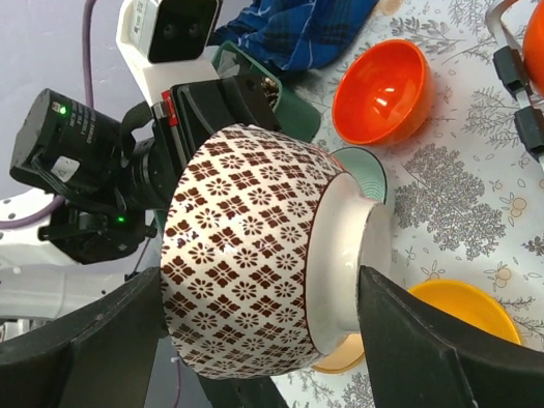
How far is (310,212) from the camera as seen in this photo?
133mm

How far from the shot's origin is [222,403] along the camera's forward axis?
0.563 meters

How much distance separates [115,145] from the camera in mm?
278

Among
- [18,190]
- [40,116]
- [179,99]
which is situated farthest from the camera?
[18,190]

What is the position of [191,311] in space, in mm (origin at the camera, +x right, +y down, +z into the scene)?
(-27, 35, 132)

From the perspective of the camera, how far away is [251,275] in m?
0.127

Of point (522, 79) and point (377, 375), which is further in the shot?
point (522, 79)

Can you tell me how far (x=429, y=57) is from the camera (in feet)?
1.473

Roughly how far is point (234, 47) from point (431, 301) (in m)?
0.466

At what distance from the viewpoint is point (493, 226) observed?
351 millimetres

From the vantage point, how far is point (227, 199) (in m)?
0.132

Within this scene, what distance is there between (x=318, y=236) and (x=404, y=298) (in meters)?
0.035

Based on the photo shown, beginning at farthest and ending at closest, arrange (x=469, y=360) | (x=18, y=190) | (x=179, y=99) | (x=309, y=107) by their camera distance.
(x=18, y=190) > (x=309, y=107) > (x=179, y=99) > (x=469, y=360)

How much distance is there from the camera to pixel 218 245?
12.8 centimetres

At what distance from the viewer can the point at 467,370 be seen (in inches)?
2.58

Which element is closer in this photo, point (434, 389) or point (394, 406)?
point (434, 389)

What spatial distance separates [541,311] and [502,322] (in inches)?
2.18

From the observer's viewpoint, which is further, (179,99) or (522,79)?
(522,79)

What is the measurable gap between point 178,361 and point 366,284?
627mm

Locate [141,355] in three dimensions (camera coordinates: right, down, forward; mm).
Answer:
(-37, 43, 111)

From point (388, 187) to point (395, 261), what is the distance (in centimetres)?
7.6

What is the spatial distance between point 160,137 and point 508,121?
305mm

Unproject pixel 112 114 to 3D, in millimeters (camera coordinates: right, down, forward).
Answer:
(-287, -161, 734)
